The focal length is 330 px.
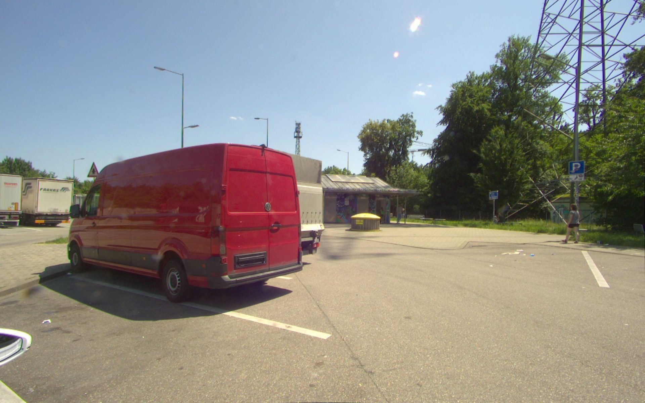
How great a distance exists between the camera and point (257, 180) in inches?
213

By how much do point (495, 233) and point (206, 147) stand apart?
65.0 ft

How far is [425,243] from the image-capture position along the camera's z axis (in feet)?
48.8

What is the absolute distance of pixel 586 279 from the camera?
7177 mm

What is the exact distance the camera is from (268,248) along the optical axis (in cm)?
549

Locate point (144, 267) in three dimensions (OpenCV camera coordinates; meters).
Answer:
(-3.27, 1.06, 6.05)

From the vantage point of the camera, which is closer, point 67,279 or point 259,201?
point 259,201

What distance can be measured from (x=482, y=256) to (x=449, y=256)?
106 cm

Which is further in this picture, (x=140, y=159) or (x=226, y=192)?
(x=140, y=159)

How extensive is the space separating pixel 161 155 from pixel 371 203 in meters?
25.2

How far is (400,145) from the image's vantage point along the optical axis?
6291 cm

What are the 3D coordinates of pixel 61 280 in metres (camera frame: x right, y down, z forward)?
(-5.66, 1.51, 7.14)

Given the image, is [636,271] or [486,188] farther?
[486,188]

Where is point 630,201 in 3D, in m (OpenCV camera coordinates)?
(23.01, -0.43, 24.68)

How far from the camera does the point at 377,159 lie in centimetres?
6465

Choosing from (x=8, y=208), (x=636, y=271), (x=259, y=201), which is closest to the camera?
(x=259, y=201)

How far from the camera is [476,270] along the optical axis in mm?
8319

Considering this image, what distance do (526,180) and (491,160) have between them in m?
3.95

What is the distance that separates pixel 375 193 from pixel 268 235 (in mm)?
23802

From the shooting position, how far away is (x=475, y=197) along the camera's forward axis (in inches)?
1920

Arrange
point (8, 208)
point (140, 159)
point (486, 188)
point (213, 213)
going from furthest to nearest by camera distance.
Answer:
point (486, 188), point (8, 208), point (140, 159), point (213, 213)

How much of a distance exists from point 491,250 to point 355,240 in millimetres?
6075

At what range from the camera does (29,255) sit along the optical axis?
9.80 metres
